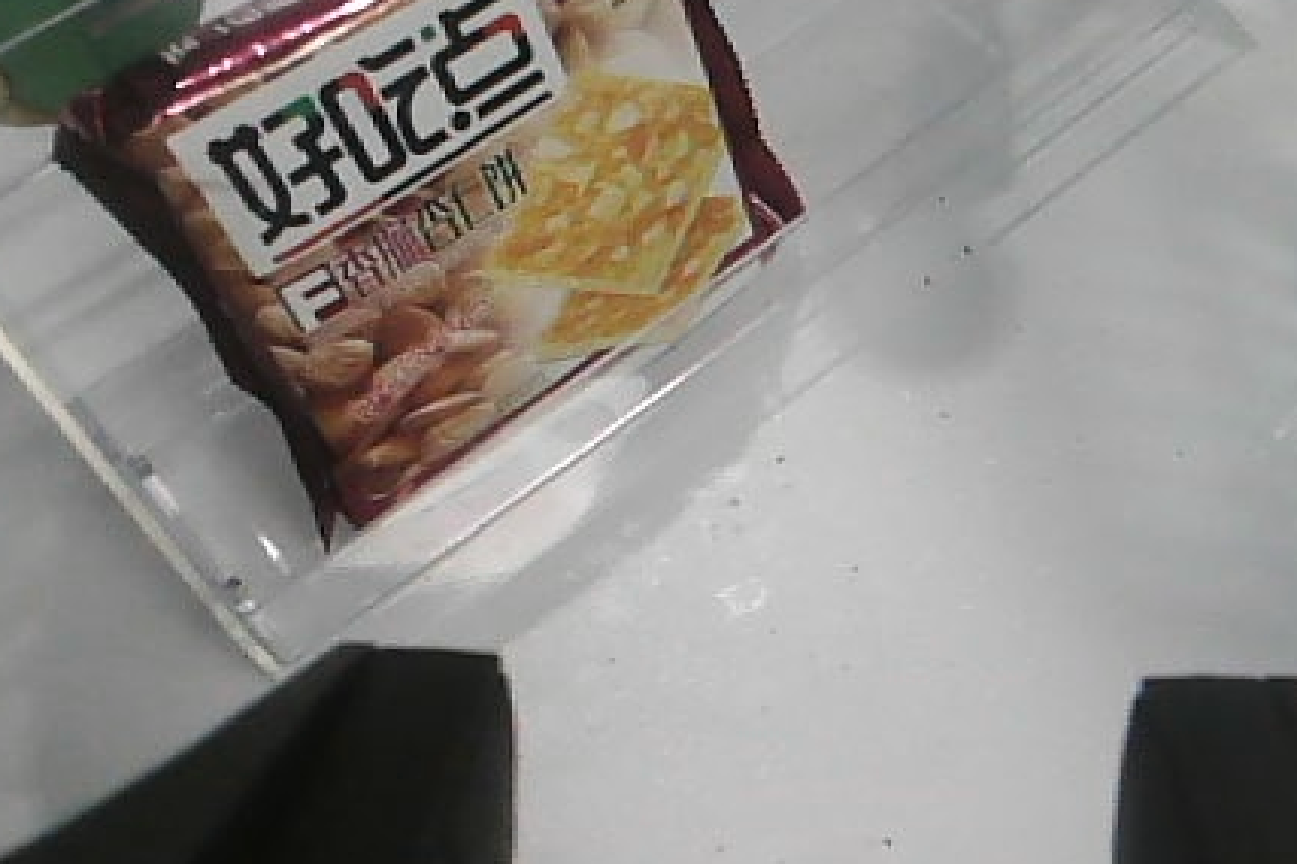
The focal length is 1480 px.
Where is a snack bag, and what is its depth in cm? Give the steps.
Position in the image: (459, 168)
Edges: (203, 321), (713, 16)
Size in the image = sqrt((713 - 203)**2 + (321 - 16)**2) = 594 px
True size ~ 13.5 cm
Depth = focal length * true size / size in the image = 1480 * 13.5 / 594 = 33.6 cm
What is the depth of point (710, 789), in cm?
34.3
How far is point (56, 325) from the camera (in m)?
0.410
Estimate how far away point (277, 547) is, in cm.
37.4
